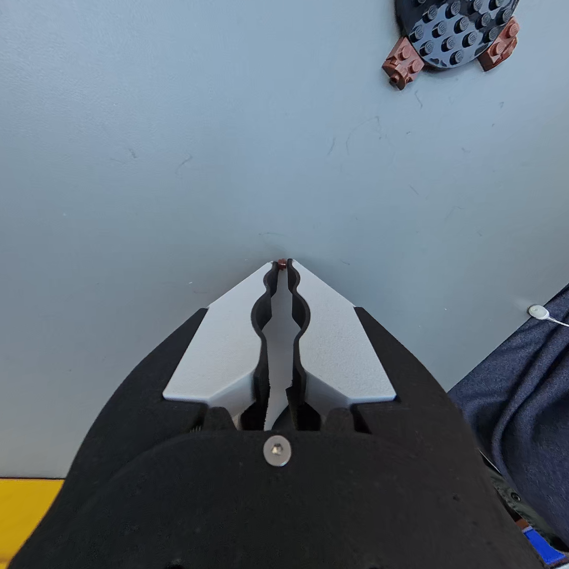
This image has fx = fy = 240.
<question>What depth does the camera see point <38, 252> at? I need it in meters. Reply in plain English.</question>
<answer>The distance between the lens and point <38, 252> is 0.122 meters.</answer>
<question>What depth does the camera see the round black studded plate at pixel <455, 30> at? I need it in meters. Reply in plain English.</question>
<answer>The distance between the lens and the round black studded plate at pixel <455, 30> is 0.113 meters.</answer>
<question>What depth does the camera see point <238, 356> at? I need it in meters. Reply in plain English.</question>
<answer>The distance between the lens and point <238, 356> is 0.076 meters.</answer>
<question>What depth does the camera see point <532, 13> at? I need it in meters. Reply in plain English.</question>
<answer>The distance between the lens and point <532, 13> is 0.121 meters.</answer>
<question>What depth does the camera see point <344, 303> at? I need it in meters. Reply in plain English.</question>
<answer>The distance between the lens and point <344, 303> is 0.098 meters.</answer>
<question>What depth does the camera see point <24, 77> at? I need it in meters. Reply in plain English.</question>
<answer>The distance between the lens and point <24, 77> is 0.093 meters.</answer>
